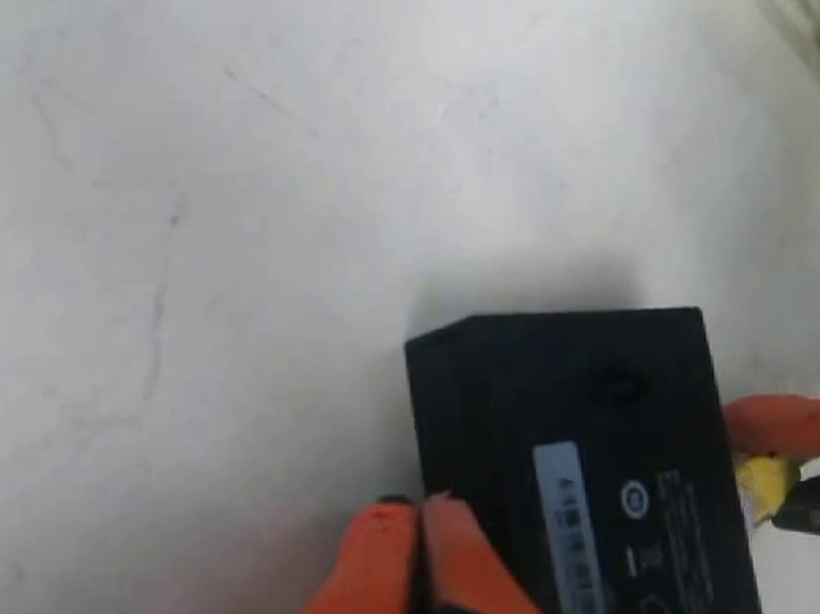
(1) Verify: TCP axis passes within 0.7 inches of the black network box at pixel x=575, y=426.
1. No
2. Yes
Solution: 1
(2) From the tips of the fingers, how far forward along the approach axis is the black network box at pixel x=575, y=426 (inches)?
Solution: 0.4 inches
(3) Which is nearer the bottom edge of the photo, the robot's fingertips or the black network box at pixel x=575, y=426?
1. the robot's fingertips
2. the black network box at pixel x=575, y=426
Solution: 1
